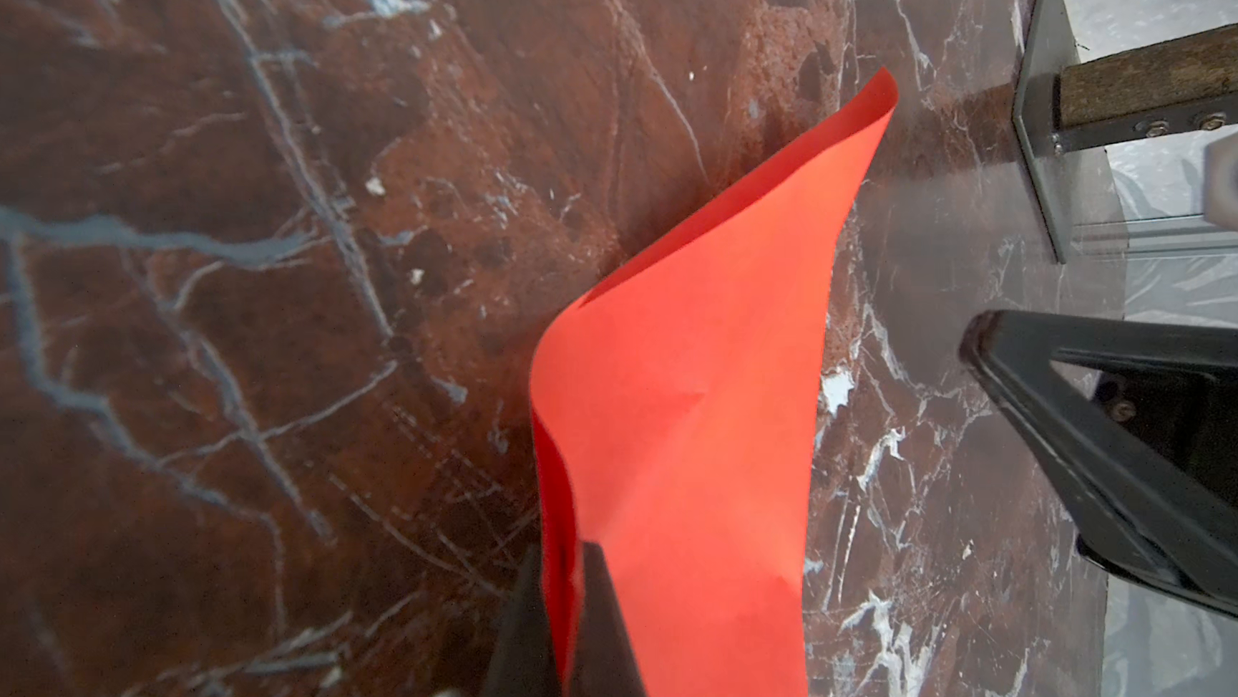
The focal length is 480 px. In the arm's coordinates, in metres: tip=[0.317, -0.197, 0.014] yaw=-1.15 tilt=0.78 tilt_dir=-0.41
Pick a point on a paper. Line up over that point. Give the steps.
Paper: at (698, 535)
Going straight down, the gripper lands at: (547, 554)
Gap right in the image: about 0.041 m
Gap up in the image: about -0.005 m (measured parallel to the ground, though from here the point appears above the landing spot)
Image right, in the arm's axes = (cos(yaw), sin(yaw)) = (cos(-1.15), sin(-1.15)) = (0.408, -0.913)
Image up, in the arm's axes = (-sin(yaw), cos(yaw)) = (0.913, 0.408)
Move = gap right * image right + gap up * image up = 0.041 * (0.408, -0.913) + (-0.005) * (0.913, 0.408) = (0.012, -0.039) m
Goal = tip + move = (0.317, -0.197) + (0.012, -0.039) = (0.329, -0.236) m
Length of the move = sqrt(0.012^2 + (-0.039)^2) = 0.041 m
Lined up already (within 0.02 m)? 0.041 >= 0.02, so no
